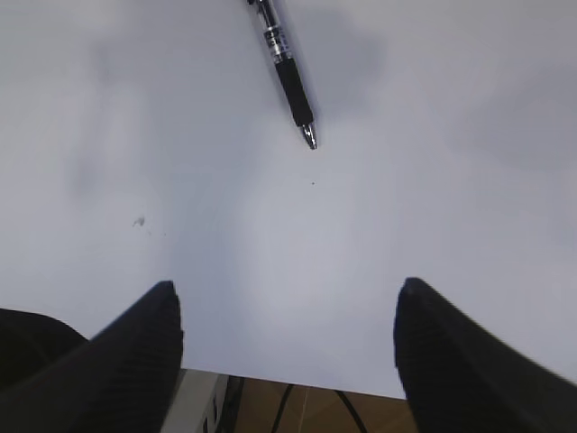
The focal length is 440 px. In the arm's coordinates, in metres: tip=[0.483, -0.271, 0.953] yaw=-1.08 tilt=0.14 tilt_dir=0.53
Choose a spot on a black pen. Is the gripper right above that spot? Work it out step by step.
Black pen: pixel (285, 65)
Spot straight below the gripper: (282, 167)
Error right in the picture ≈ 0.001 m
Error up in the picture ≈ 0.061 m
Picture right, in the arm's axes = (cos(yaw), sin(yaw)) = (cos(-1.08), sin(-1.08)) = (0.471, -0.882)
Picture up, in the arm's axes = (-sin(yaw), cos(yaw)) = (0.882, 0.471)
Move = error right × picture right + error up × picture up = 0.001 × (0.471, -0.882) + 0.061 × (0.882, 0.471) = (0.054, 0.028) m
Goal = tip + move = (0.483, -0.271) + (0.054, 0.028) = (0.537, -0.243) m
Distance to move = √(0.054² + 0.028²) = 0.061 m
Lined up (within 0.02 m)? 0.061 ≥ 0.02, so no
